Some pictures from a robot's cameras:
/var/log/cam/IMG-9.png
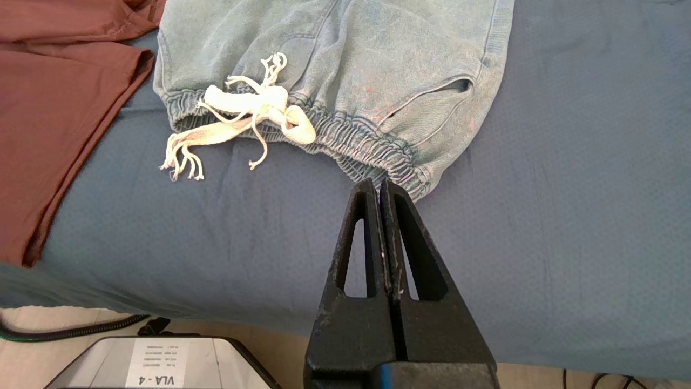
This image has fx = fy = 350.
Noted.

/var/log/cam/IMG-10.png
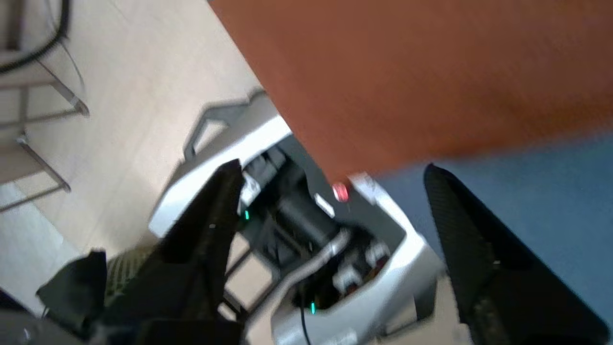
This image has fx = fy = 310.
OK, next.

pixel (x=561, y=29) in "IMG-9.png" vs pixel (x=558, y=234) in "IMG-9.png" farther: pixel (x=561, y=29) in "IMG-9.png"
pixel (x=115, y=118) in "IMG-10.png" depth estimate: 113.0 centimeters
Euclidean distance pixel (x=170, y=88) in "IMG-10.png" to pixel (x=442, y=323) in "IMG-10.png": 106.8 centimeters
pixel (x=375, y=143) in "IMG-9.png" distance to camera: 33.9 centimeters
